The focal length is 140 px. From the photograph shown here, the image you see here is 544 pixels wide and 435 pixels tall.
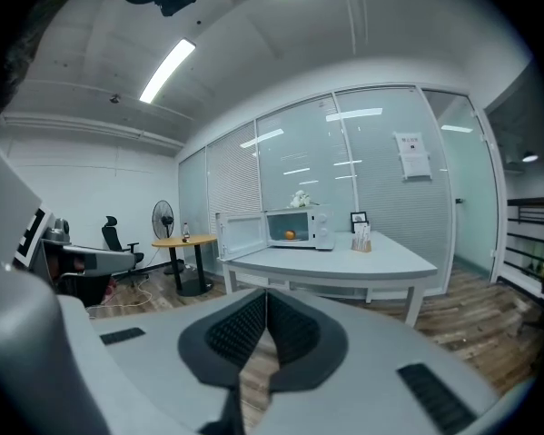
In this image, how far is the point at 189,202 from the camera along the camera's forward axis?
251.6 cm

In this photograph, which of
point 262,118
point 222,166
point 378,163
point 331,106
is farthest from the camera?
point 222,166

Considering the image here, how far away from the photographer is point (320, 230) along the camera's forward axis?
724mm

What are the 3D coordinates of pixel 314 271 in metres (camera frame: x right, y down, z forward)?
(0.163, 0.205, 0.488)

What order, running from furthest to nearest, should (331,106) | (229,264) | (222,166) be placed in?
(222,166)
(331,106)
(229,264)

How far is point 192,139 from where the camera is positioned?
240.9 centimetres

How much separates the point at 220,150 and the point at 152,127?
1.875m

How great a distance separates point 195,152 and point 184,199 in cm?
100.3

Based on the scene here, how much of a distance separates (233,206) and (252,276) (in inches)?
41.22

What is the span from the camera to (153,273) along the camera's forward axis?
6.720 feet

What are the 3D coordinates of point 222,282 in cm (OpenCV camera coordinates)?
(-75.5, 99.5, 188.4)

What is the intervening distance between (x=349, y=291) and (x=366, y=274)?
1144mm

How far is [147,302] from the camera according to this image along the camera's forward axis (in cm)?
115.7

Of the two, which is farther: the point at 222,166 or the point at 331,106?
the point at 222,166

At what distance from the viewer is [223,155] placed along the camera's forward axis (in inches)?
79.70

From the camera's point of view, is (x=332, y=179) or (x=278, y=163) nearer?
(x=332, y=179)

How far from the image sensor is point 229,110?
1.940 m

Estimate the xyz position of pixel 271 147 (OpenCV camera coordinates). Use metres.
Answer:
(-0.007, -0.892, 1.646)

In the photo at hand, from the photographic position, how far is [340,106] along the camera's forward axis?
1235mm

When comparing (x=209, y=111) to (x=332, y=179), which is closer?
(x=332, y=179)

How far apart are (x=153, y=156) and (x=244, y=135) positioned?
88.74 inches

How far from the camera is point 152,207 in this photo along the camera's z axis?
2275mm

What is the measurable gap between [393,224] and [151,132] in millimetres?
4269
